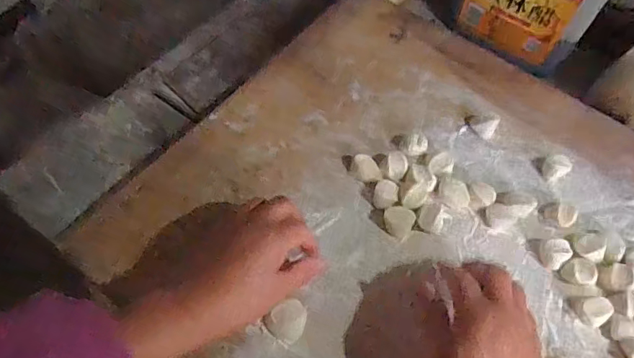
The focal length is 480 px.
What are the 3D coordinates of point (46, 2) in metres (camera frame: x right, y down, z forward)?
(-0.495, -0.322, 0.883)

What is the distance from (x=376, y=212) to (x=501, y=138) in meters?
0.171

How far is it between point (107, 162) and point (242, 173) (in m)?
0.158

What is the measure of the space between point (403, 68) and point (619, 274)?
30.2cm

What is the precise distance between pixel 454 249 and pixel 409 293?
2.49 inches

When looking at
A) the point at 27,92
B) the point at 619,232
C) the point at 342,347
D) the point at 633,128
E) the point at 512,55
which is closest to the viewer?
the point at 342,347

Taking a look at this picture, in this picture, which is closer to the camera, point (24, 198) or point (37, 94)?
point (24, 198)

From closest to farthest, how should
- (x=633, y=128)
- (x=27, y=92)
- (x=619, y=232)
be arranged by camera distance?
(x=619, y=232) < (x=633, y=128) < (x=27, y=92)

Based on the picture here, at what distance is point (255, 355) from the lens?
403 mm

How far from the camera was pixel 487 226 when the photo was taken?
466 mm

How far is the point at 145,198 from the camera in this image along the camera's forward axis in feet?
1.536

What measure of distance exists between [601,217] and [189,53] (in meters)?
0.485

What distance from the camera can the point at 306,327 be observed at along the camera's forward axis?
413 millimetres

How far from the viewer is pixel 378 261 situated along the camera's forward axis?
1.475 ft

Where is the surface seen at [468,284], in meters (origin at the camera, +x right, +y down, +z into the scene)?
(0.116, 0.081, 0.371)

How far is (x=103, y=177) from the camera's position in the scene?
0.515 meters

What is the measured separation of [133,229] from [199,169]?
0.284 feet

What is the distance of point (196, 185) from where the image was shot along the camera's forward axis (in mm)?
478

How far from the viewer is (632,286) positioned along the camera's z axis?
1.408 ft

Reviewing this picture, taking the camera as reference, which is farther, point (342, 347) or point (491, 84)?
point (491, 84)

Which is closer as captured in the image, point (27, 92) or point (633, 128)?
point (633, 128)

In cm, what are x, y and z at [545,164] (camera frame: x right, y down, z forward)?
(23.6, -1.5, 49.8)

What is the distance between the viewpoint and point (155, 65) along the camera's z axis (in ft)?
1.892
